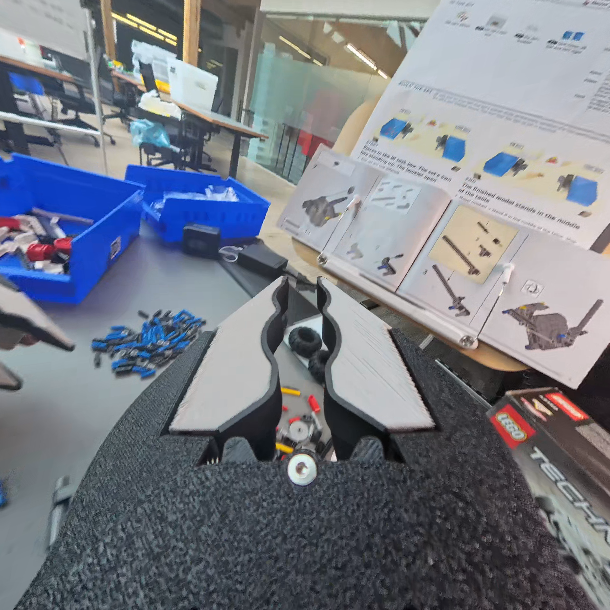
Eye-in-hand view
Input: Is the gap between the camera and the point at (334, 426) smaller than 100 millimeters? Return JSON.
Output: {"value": true}
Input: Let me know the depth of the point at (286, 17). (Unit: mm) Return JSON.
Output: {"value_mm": 4457}
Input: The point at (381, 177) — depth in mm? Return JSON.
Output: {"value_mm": 328}
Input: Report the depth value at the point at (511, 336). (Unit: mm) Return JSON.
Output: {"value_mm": 271}
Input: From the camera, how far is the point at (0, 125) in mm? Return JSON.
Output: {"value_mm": 2592}
